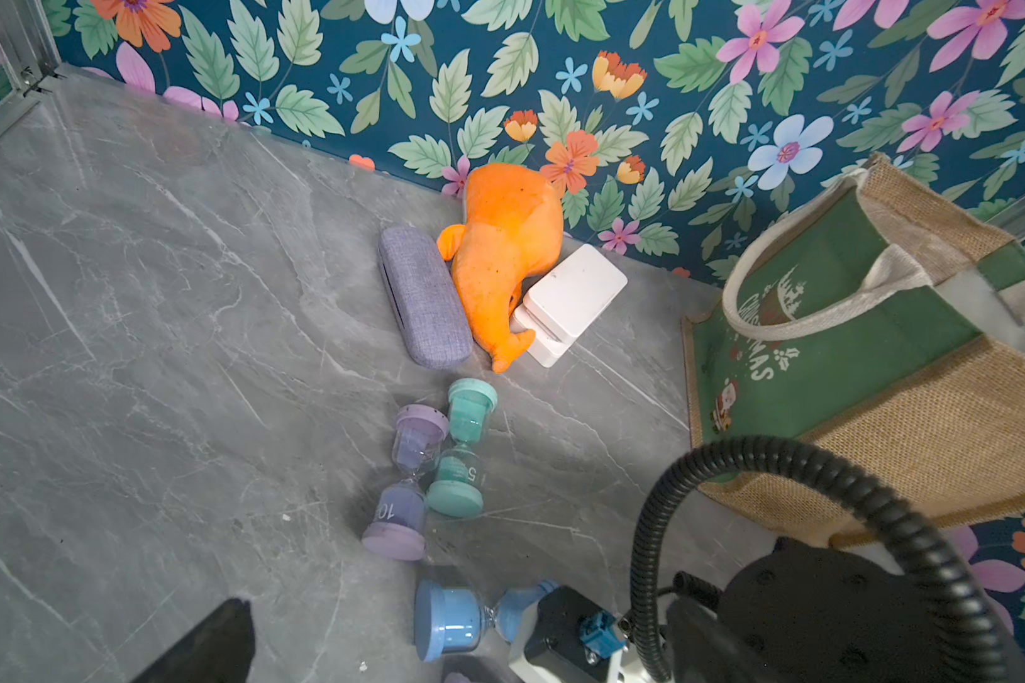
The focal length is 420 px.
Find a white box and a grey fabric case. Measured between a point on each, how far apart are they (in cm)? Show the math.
White box: at (580, 287), depth ~ 44.8 cm
Grey fabric case: at (429, 312), depth ~ 38.2 cm
Offset across the image ~ 15.8 cm
Depth offset = 44.8 - 38.2 = 6.6 cm
Total distance = sqrt(offset across the image**2 + depth offset**2) = sqrt(15.8**2 + 6.6**2) = 17.1 cm
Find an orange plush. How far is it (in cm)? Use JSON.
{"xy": [505, 247], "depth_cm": 41.9}
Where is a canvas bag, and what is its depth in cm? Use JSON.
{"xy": [890, 339], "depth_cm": 30.4}
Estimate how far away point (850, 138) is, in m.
0.500
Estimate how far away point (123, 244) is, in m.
0.355
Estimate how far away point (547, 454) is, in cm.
39.6
